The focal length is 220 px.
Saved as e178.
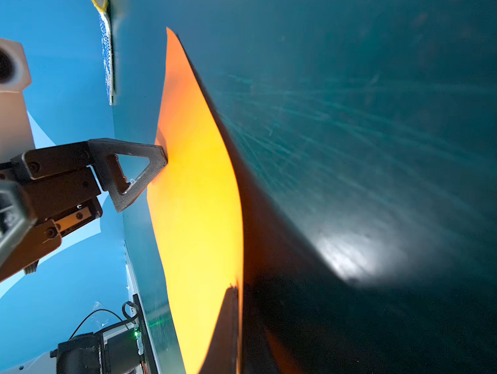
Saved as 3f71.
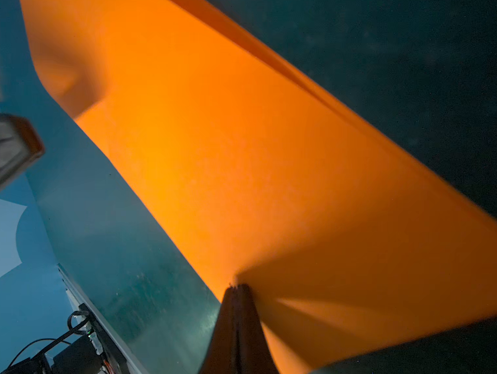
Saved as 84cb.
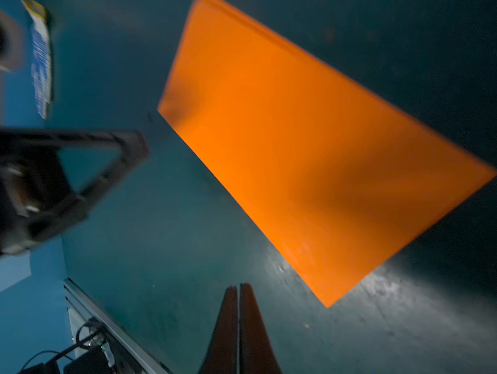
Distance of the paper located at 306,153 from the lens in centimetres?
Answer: Roughly 13.2 centimetres
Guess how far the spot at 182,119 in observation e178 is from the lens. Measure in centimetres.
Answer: Roughly 13.6 centimetres
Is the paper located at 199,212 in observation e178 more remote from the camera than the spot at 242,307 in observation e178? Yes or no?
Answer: Yes
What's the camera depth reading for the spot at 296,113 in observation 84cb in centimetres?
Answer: Roughly 13.2 centimetres
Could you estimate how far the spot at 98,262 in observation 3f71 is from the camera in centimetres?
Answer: Roughly 25.3 centimetres
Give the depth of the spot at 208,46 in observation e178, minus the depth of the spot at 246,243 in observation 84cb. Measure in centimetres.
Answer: -7.3 centimetres
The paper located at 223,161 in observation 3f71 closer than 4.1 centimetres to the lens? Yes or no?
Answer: No
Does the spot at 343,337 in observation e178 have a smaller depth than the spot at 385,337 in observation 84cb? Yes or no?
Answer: Yes
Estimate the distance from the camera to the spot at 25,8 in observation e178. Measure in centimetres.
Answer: Roughly 40.7 centimetres
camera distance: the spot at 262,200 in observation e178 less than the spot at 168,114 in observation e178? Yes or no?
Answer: Yes
